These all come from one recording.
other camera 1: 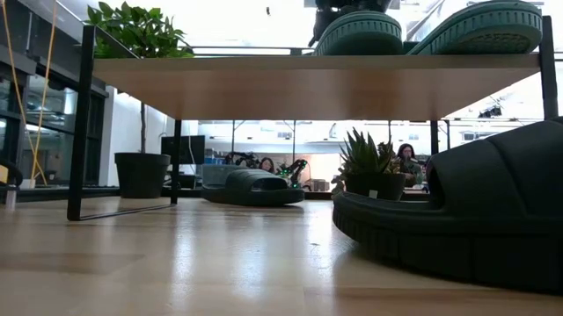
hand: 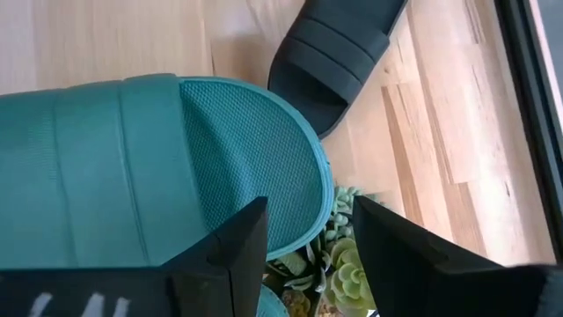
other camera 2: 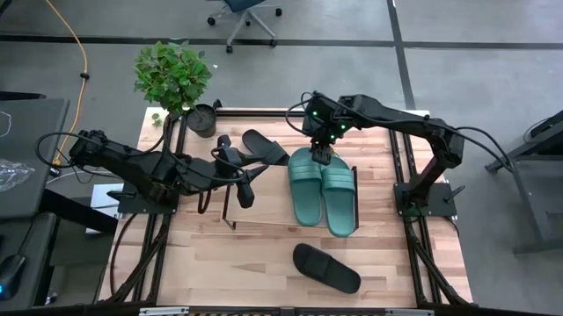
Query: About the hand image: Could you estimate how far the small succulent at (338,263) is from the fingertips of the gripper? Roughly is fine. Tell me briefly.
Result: 14 cm.
